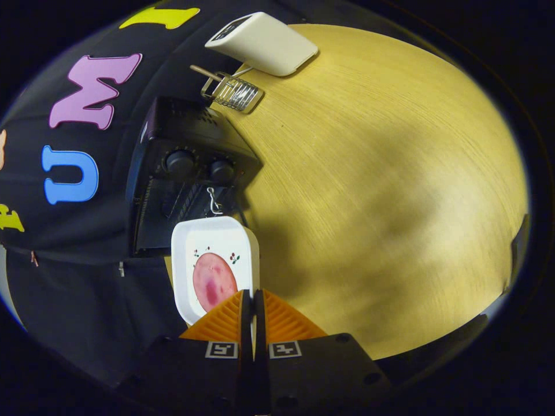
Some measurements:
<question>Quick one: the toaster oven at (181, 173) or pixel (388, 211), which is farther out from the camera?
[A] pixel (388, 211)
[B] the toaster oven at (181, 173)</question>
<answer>[B]</answer>
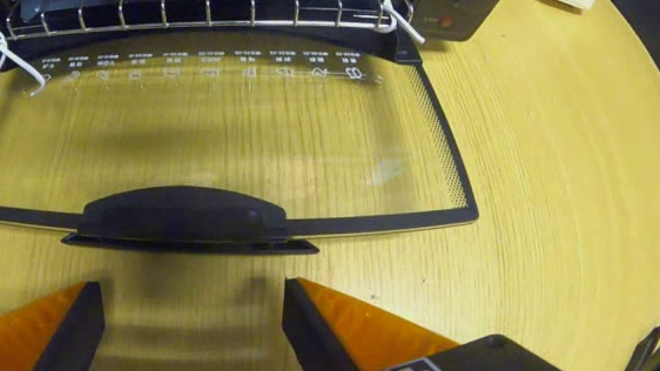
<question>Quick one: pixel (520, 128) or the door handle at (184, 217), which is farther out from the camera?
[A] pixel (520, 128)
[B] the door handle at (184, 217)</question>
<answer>[A]</answer>
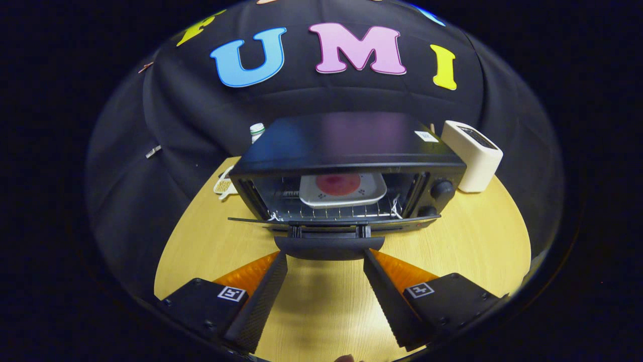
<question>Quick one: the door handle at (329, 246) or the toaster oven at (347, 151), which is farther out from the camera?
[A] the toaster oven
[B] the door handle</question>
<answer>[A]</answer>
